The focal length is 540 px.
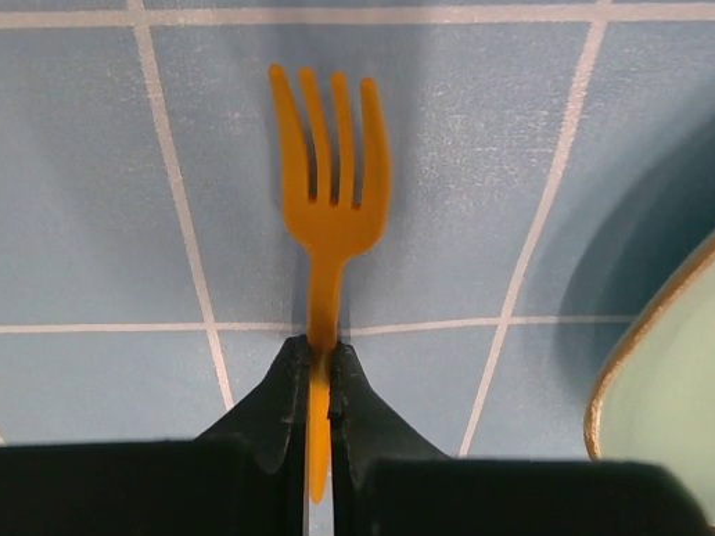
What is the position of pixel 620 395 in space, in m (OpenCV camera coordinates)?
(0.068, 0.033, 0.142)

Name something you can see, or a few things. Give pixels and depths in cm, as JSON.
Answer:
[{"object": "orange fork", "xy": [336, 229], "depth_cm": 12.0}]

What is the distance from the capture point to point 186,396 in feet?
0.56

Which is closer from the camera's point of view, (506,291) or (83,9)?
(83,9)

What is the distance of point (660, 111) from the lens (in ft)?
0.37

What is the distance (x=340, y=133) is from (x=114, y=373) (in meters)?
0.11

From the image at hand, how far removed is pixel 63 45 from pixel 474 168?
0.09 meters

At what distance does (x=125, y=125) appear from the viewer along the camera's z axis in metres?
0.11

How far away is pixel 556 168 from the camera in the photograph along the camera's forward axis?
0.392 feet

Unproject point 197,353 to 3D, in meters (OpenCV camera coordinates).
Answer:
(-0.047, 0.025, 0.156)

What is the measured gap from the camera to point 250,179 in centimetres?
11.8

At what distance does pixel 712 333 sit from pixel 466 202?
0.08 m

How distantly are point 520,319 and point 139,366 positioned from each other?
0.11 metres

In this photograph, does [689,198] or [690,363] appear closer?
[689,198]

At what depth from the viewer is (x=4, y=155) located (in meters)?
0.11

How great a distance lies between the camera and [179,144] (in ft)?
0.37

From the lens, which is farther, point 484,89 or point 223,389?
point 223,389

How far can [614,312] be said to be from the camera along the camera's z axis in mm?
152
